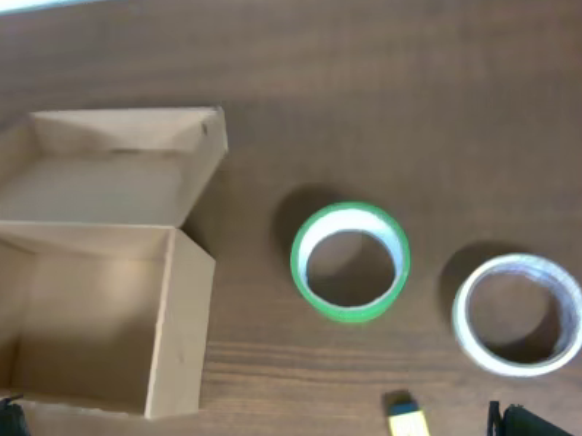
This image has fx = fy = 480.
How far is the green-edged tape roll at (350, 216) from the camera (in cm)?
36.4
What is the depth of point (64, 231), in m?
0.379
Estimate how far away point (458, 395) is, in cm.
36.9
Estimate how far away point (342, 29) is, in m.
0.468
